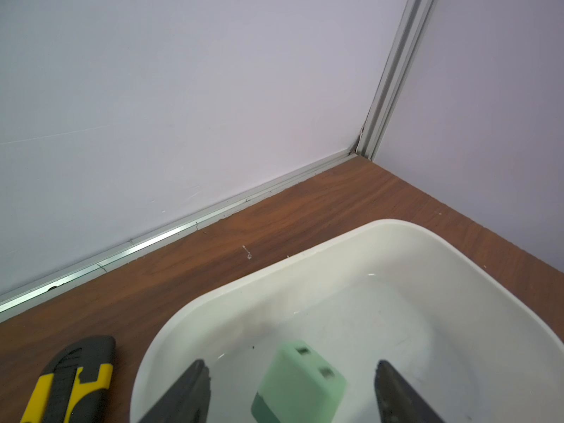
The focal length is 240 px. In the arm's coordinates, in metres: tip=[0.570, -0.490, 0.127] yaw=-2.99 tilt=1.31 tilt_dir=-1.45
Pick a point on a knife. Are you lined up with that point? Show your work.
Knife: pixel (69, 380)
Where the gripper would land, going straight down: (271, 422)
Offset right in the image ~ -0.126 m
Offset up in the image ~ 0.013 m
Image right, in the arm's axes = (cos(yaw), sin(yaw)) = (cos(-2.99), sin(-2.99)) = (-0.989, -0.151)
Image up, in the arm's axes = (-sin(yaw), cos(yaw)) = (0.151, -0.989)
Move = offset right * image right + offset up * image up = -0.126 * (-0.989, -0.151) + 0.013 * (0.151, -0.989) = (0.127, 0.006) m
Goal = tip + move = (0.570, -0.490) + (0.127, 0.006) = (0.697, -0.484) m
Length of the move = sqrt(0.127**2 + 0.006**2) = 0.127 m
Lined up (within 0.02 m)? 0.127 >= 0.02, so no
